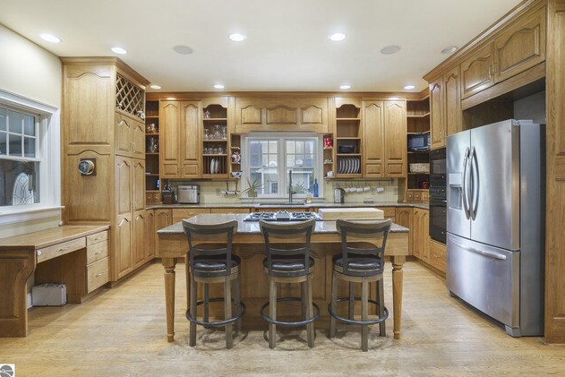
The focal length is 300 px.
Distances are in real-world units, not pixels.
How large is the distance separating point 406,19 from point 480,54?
0.99 metres

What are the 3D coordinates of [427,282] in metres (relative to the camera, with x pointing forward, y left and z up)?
(3.81, -1.85, -1.20)

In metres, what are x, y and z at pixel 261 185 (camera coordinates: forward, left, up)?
(5.32, 0.36, 0.05)

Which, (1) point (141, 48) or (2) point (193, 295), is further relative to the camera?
(1) point (141, 48)

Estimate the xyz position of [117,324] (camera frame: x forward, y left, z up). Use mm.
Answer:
(2706, 1487, -1229)

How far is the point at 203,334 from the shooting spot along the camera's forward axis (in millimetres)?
2511

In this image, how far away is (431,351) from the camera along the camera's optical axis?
7.35 ft

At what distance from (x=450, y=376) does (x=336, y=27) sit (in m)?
2.98

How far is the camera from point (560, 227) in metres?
2.29

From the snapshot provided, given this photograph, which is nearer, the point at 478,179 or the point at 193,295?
the point at 193,295

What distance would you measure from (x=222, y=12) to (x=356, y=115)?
320 cm

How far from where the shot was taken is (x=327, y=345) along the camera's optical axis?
7.59 feet

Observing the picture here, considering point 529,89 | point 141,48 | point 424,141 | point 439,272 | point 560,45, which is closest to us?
point 560,45

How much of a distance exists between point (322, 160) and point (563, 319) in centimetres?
362

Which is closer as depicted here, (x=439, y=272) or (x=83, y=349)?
(x=83, y=349)

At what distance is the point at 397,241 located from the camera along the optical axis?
2359mm

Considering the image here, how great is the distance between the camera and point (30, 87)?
10.3ft

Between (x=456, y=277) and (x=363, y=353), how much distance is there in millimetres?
1543

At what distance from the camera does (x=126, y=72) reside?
12.7 feet

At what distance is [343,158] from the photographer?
5.13m

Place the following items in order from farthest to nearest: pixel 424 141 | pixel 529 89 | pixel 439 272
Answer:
pixel 424 141 → pixel 439 272 → pixel 529 89

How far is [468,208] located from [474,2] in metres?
1.77

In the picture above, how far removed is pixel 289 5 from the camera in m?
2.51
